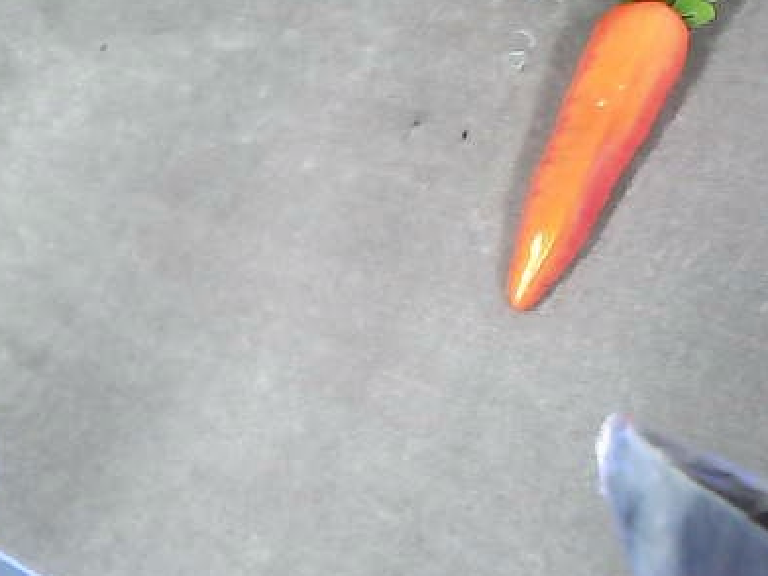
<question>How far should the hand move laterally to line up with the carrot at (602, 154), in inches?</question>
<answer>right: 4.7</answer>
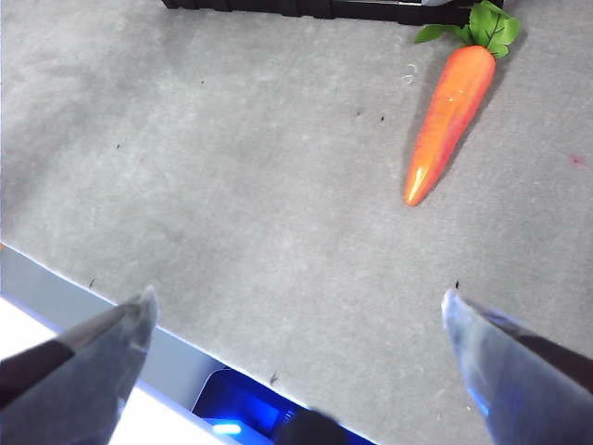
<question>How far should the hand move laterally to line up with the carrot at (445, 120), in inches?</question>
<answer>right: 4.5</answer>
